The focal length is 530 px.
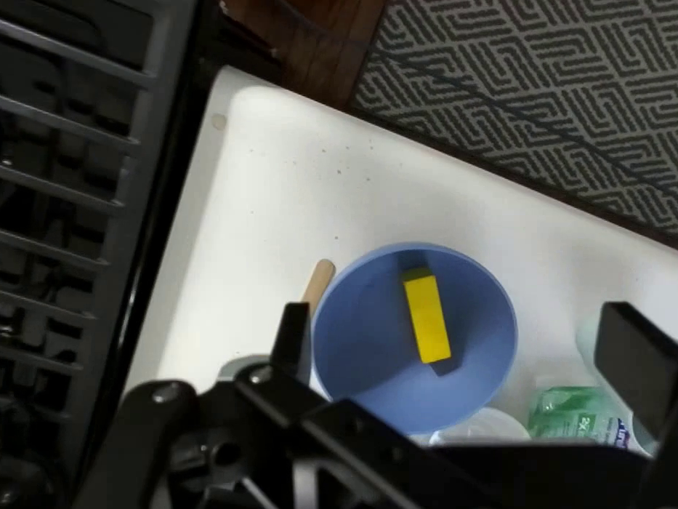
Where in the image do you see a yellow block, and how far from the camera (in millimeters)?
[426,315], 465 millimeters

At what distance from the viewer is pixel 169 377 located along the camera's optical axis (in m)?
0.529

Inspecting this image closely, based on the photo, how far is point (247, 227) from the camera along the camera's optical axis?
1.540ft

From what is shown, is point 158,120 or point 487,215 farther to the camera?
point 487,215

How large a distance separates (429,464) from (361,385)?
1.338 feet

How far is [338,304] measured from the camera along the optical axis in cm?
45.7

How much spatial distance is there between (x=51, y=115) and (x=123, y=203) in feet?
0.259

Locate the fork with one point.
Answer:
[319,280]

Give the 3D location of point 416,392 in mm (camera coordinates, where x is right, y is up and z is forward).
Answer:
(71, -126, 485)

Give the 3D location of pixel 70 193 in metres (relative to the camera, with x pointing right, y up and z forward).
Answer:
(-0.206, 0.047, 0.416)

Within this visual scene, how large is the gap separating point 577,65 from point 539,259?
1.020 metres

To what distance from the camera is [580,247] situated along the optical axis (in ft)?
1.590

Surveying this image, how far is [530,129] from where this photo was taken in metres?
1.344

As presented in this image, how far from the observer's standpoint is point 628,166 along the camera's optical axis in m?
1.371

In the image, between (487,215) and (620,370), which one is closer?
(620,370)

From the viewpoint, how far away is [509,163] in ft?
4.486

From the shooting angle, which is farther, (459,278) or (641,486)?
(459,278)

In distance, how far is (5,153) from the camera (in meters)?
0.462

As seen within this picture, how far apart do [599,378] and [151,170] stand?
0.453 m
